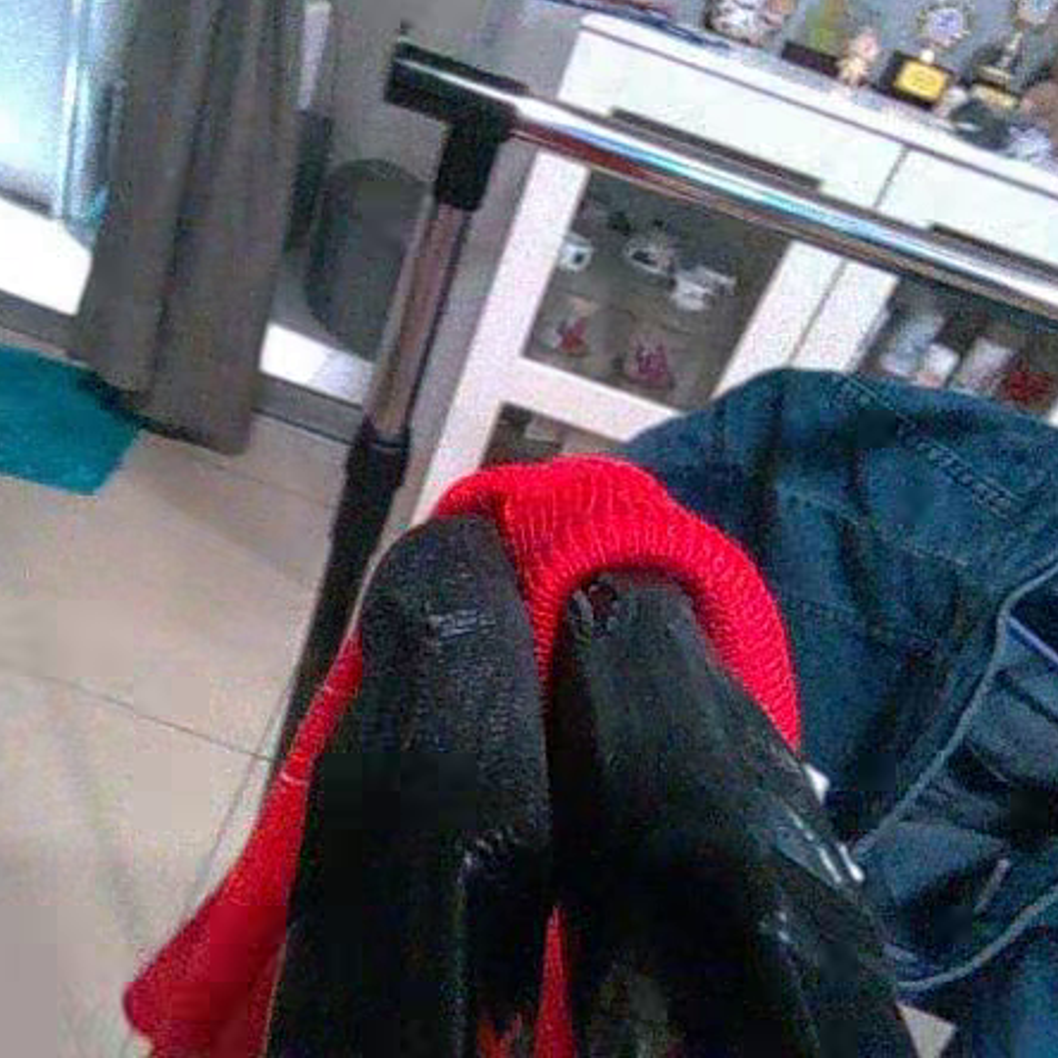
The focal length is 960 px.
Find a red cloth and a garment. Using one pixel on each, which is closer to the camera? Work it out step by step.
Red cloth: pixel (573, 520), depth ≈ 8.5 cm
Garment: pixel (170, 325), depth ≈ 139.8 cm
Comparison: 8.5 < 139.8
Answer: red cloth
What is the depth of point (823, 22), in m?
1.17
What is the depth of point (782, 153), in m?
0.99
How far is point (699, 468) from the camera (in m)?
0.60
